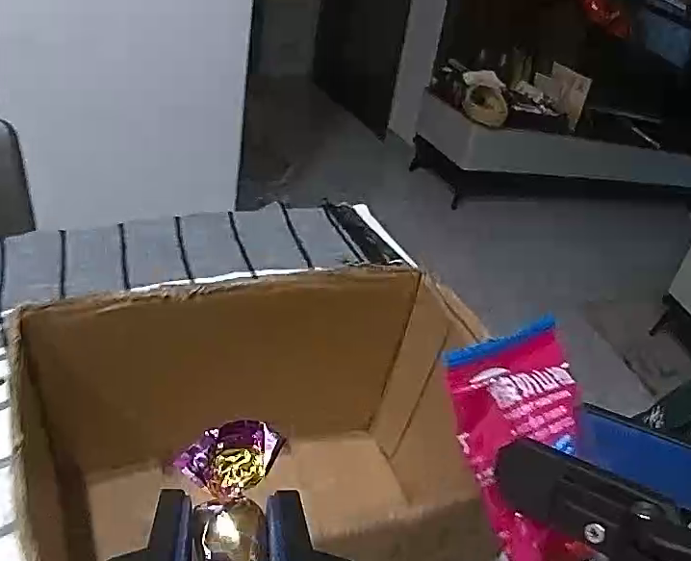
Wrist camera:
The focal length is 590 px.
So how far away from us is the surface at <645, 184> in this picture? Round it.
299 centimeters from the camera.
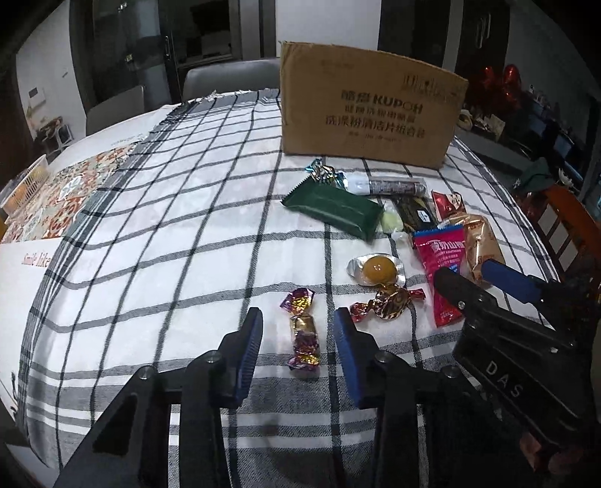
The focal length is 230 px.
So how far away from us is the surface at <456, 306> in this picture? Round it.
11 centimeters from the camera.
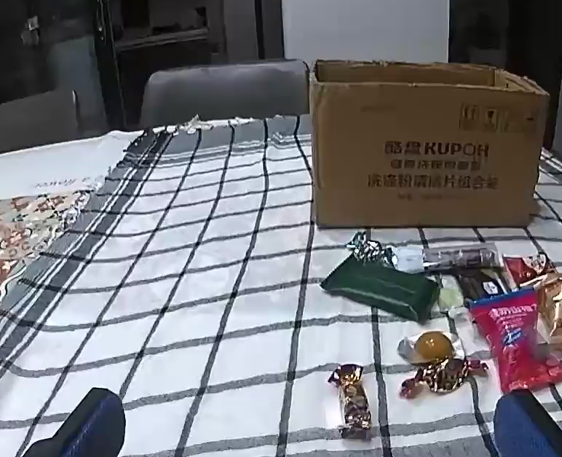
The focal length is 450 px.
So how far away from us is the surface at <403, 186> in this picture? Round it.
43 centimeters from the camera.
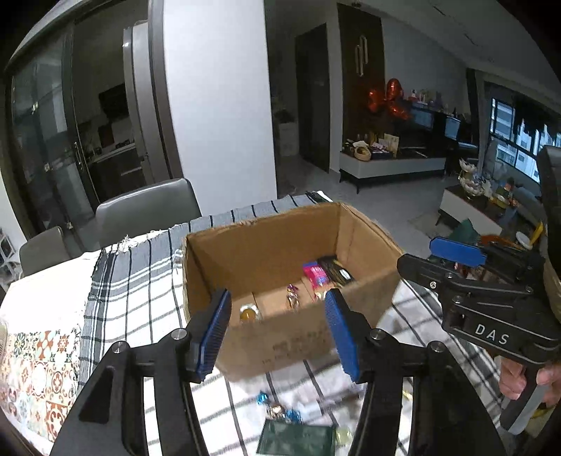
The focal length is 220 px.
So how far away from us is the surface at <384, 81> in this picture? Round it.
189 centimeters from the camera.
